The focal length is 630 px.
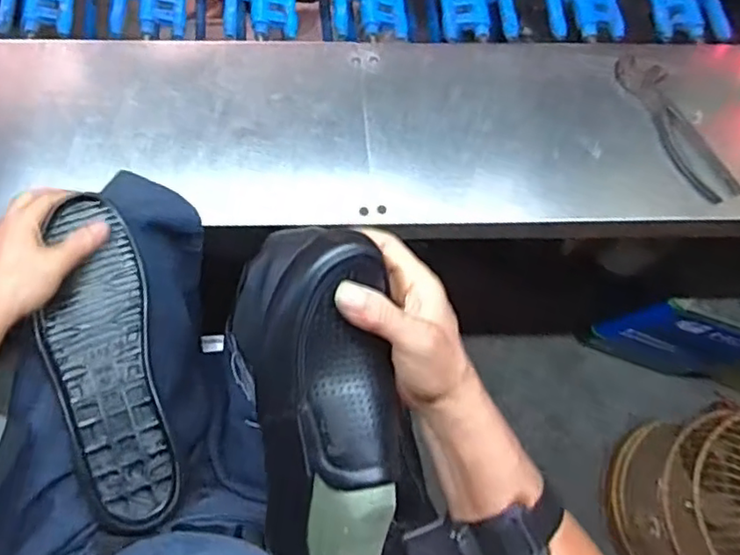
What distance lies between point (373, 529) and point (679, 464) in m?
1.087

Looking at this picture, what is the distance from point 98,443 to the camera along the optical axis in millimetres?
500

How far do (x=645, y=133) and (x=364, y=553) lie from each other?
1.981 ft

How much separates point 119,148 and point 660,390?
1.543m

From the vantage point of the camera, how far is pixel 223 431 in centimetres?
63.4

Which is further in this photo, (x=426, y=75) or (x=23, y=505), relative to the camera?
(x=426, y=75)

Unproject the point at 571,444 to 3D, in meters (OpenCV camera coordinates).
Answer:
(0.425, 0.357, 1.513)

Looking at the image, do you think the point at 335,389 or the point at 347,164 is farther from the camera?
the point at 347,164

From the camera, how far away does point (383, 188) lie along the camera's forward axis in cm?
69.9

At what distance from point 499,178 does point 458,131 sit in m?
0.073

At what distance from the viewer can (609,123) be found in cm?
78.8

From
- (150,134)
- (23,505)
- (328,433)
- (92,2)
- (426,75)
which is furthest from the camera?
(92,2)

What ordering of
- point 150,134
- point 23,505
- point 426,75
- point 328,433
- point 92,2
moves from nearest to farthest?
point 328,433, point 23,505, point 150,134, point 426,75, point 92,2

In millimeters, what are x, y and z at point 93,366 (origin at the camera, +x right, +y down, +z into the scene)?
(-236, 75, 512)

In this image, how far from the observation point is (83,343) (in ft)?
1.685

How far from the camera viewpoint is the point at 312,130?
2.314 ft

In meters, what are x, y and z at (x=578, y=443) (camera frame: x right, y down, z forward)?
(0.443, 0.353, 1.518)

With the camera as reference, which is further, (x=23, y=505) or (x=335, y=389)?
(x=23, y=505)

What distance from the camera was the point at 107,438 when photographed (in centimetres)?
50.3

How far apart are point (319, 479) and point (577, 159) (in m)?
0.516

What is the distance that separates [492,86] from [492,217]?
0.179 meters

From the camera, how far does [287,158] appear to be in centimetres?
69.6

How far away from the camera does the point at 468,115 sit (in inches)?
29.82
